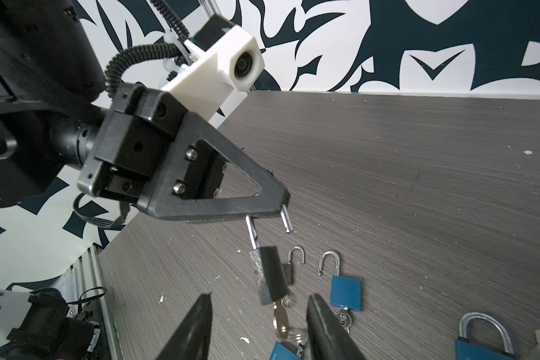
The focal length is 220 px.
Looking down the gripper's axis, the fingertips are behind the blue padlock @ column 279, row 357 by 9 centimetres.
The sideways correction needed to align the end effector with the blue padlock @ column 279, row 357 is 3 centimetres right.
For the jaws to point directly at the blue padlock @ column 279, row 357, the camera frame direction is down.
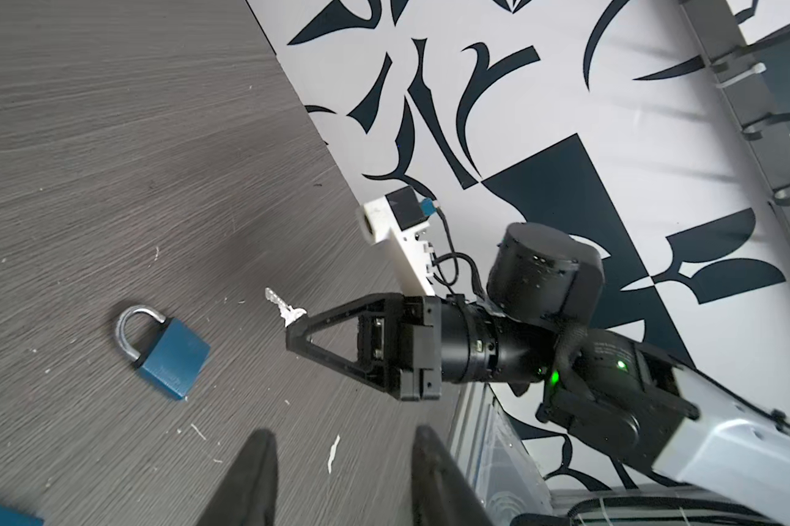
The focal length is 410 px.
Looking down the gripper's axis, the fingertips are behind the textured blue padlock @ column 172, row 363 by 17 centimetres.
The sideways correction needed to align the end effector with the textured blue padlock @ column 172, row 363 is 12 centimetres left.
